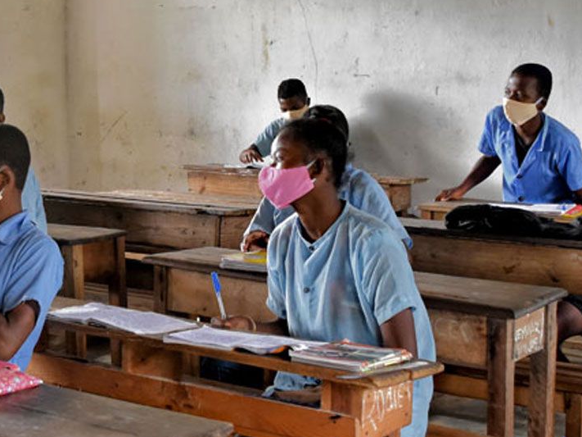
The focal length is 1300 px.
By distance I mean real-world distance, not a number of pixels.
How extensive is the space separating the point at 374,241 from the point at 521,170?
265 cm

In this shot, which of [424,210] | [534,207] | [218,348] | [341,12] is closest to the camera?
[218,348]

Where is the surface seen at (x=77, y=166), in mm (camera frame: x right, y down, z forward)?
(-1576, -383, 9526)

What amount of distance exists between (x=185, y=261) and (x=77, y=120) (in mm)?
5563

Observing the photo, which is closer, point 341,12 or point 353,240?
point 353,240

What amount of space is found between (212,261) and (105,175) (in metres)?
5.45

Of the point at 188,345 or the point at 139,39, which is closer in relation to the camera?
the point at 188,345

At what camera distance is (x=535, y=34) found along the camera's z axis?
7393 mm

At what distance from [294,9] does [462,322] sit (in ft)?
16.4

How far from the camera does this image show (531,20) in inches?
291

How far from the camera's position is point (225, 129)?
8.79 meters

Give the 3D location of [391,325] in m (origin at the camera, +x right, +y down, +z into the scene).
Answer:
(0.23, 0.24, 3.04)

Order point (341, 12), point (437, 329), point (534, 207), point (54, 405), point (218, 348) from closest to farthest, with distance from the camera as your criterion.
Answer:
point (54, 405)
point (218, 348)
point (437, 329)
point (534, 207)
point (341, 12)

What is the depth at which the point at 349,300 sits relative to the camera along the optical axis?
3164 millimetres

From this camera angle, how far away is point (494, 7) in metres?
7.53

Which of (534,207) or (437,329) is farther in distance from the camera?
(534,207)

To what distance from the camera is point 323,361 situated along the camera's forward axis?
108 inches

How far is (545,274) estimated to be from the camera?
444 centimetres

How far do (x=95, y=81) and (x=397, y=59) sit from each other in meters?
2.54

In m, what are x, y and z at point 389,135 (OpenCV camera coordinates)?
(0.58, -0.50, 7.98)

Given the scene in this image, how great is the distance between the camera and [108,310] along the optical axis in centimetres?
338

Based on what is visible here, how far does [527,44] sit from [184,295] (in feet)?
12.3

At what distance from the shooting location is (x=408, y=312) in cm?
305
